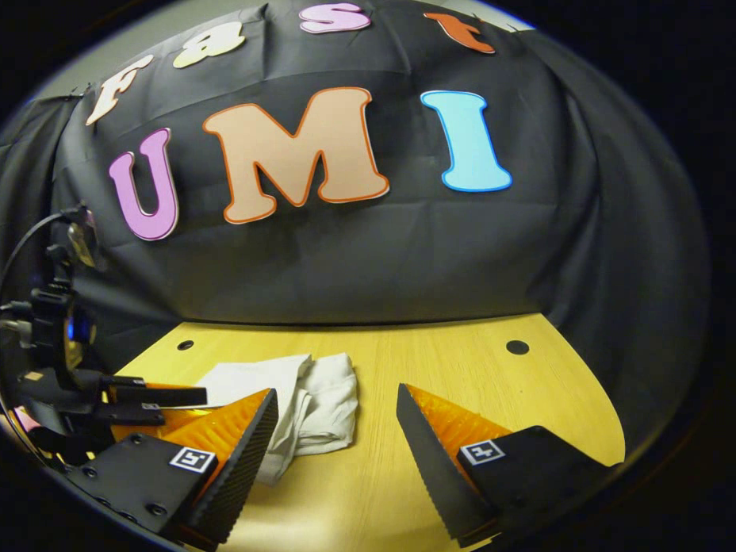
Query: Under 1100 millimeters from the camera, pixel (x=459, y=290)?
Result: yes
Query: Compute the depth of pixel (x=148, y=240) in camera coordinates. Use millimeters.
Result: 478 millimeters
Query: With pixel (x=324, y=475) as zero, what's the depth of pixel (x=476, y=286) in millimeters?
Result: 307 millimeters
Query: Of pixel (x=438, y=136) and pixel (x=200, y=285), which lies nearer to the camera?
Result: pixel (x=438, y=136)
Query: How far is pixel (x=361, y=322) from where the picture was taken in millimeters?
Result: 607 millimeters
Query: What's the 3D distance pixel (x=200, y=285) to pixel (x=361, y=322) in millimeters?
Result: 439 millimeters
